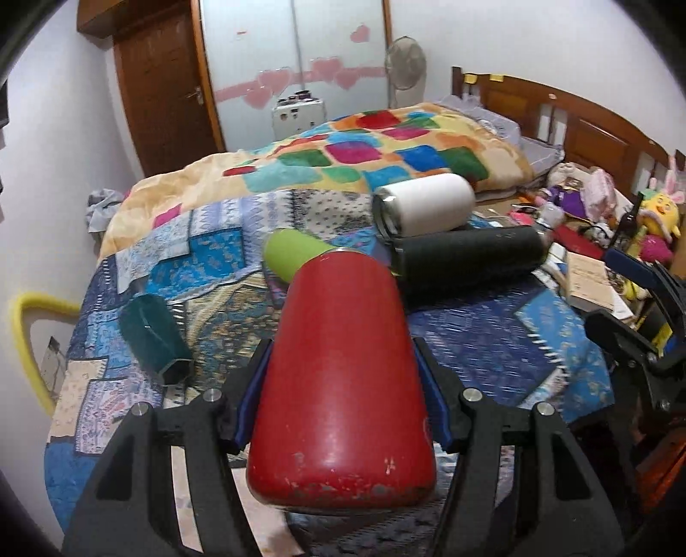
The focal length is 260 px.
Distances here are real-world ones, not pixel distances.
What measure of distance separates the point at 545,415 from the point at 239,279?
0.356 m

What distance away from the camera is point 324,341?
9.0 centimetres

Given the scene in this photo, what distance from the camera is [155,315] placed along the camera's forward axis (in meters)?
0.222

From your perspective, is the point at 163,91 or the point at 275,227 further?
the point at 163,91

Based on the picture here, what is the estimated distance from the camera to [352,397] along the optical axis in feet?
0.233

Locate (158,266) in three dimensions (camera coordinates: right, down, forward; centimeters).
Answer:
(-38.8, -2.0, 45.4)

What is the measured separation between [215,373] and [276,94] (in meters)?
2.103

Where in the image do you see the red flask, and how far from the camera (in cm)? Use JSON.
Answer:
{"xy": [343, 377], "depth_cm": 7.7}

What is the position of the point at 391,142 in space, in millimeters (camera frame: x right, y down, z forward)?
(167, -471, 832)

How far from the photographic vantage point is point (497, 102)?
3.495ft

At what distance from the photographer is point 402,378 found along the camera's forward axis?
8.2 centimetres

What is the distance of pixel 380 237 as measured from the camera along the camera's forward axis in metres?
0.370

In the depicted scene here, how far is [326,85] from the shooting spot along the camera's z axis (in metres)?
1.715

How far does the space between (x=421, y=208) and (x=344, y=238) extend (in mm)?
126

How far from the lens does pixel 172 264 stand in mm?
461

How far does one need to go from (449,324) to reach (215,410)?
238 mm

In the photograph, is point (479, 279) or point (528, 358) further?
point (479, 279)

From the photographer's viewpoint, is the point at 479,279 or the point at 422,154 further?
the point at 422,154
